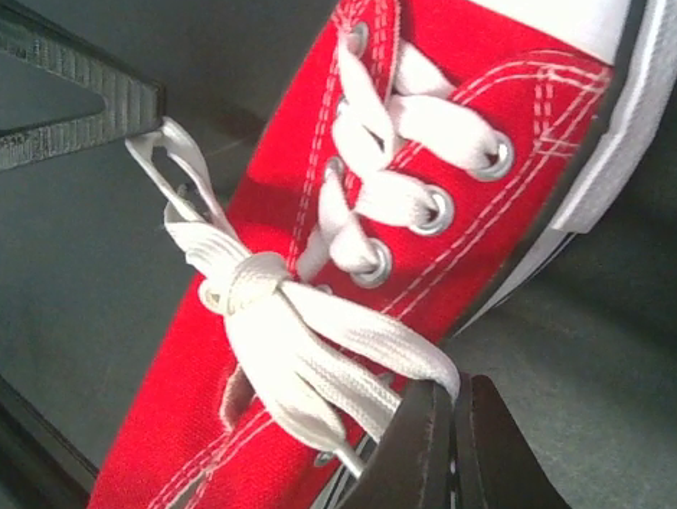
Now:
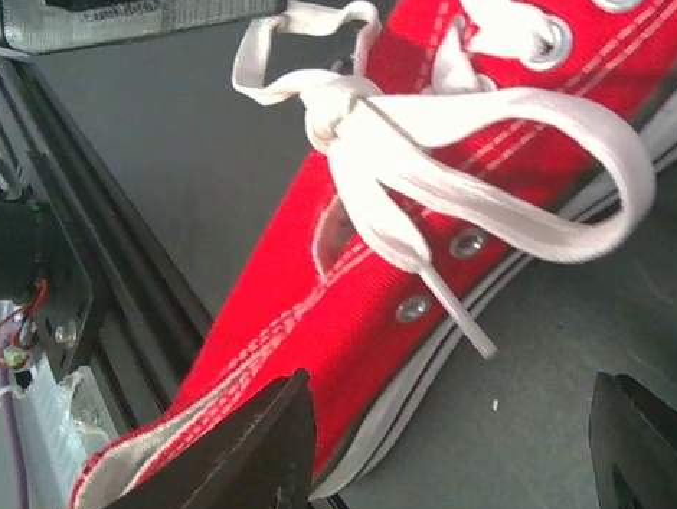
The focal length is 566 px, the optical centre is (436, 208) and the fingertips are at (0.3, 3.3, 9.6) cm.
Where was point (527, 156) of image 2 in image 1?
[424, 308]
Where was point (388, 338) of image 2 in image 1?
[305, 484]
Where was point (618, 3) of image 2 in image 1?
[489, 174]
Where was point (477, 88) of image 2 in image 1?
[371, 255]
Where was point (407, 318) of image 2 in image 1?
[323, 461]
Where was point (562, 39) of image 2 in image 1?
[445, 207]
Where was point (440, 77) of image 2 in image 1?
[329, 236]
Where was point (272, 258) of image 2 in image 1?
[163, 408]
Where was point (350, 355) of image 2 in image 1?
out of view
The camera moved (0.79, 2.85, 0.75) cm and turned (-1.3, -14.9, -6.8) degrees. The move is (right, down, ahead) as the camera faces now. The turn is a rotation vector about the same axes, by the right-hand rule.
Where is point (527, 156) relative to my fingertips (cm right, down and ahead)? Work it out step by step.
In image 1: (424, 308)
Lens distortion: small
Corrected for the turn = (424, 308) rotated by (1.3, 14.9, 6.8) degrees = (562, 304)
Shift in y = 304 - 156 = 148 px
Pixels from centre = 304 - 208 = 96 px
Depth = (focal length * move down - pixels from centre * move ahead) / shift = (566 * 2.85 - 96 * 0.75) / 148 = (1613.1 - 72) / 148 = 1541.1 / 148 = 10.4 cm
Right of the camera = (x - centre x) * depth / focal length = (527 - 436) * 10.4 / 566 = 1.7 cm
Down from the camera = (y - centre y) * depth / focal length = (156 - 208) * 10.4 / 566 = -1.0 cm
Offset = (right, down, depth) - fingertips = (1.7, -1.0, 10.4) - (0.3, 3.3, 9.6) = (1.4, -4.3, 0.8) cm
Between the fingers? no
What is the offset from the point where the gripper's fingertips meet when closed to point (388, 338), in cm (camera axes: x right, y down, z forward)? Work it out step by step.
In image 1: (305, 484)
Lens distortion: small
Corrected for the turn = (305, 484) rotated by (1.3, 14.9, 6.8) degrees = (425, 452)
Shift in y = 452 - 338 = 114 px
Pixels from centre = 452 - 208 = 244 px
Depth = (focal length * move down - pixels from centre * move ahead) / shift = (566 * 2.85 - 244 * 0.75) / 114 = (1613.1 - 183) / 114 = 1430.1 / 114 = 12.5 cm
Right of the camera = (x - centre x) * depth / focal length = (388 - 436) * 12.5 / 566 = -1.1 cm
Down from the camera = (y - centre y) * depth / focal length = (338 - 208) * 12.5 / 566 = 2.9 cm
Offset = (right, down, depth) - fingertips = (-1.1, 2.9, 12.5) - (0.3, 3.3, 9.6) = (-1.4, -0.4, 2.9) cm
Between the fingers? no
